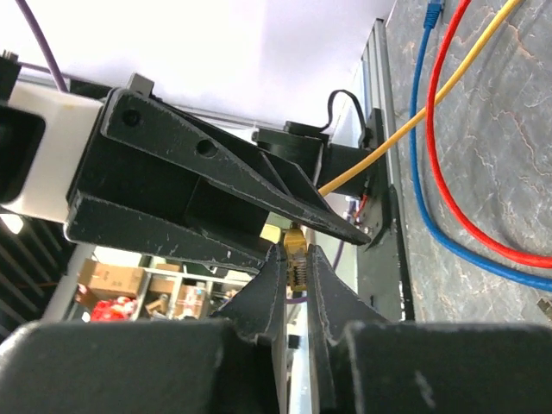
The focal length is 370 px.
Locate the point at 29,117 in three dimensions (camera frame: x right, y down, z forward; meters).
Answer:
(-0.105, -0.038, 0.166)

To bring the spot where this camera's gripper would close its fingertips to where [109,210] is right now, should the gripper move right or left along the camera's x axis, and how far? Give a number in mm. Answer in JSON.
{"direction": "left", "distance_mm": 81}

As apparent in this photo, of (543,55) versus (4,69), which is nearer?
(4,69)

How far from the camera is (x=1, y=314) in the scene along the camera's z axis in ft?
11.749

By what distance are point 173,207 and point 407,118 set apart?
308 millimetres

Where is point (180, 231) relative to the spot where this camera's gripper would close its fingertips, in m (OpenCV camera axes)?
(-0.052, -0.007, 0.021)

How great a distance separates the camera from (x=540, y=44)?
208 mm

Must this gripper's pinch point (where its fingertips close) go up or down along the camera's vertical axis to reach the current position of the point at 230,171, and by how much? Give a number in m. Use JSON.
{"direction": "up", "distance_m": 0.034}

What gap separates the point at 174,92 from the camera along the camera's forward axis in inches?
31.38

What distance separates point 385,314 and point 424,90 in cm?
23.0

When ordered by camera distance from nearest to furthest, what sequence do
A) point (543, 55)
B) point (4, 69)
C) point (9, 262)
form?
point (4, 69), point (543, 55), point (9, 262)

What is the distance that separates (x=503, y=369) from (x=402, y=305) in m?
0.325

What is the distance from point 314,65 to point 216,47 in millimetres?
185

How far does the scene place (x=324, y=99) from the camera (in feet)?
2.526

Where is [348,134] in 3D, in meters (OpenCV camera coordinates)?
(0.134, -0.132, 0.674)

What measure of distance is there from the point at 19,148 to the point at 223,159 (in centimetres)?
8.7

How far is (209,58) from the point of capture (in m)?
0.721

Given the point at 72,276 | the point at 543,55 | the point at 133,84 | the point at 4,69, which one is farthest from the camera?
the point at 72,276

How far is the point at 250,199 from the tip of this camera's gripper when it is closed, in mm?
34

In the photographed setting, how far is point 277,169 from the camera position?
214 mm

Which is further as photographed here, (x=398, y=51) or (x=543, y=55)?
(x=398, y=51)

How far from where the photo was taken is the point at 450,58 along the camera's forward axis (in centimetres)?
32.2

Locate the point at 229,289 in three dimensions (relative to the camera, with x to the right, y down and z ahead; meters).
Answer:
(-0.488, 0.888, 4.057)

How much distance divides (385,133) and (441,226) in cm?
21.4

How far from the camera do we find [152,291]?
3837 millimetres

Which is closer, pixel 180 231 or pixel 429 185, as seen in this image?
pixel 180 231

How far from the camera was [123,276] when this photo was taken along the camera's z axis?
382.9 cm
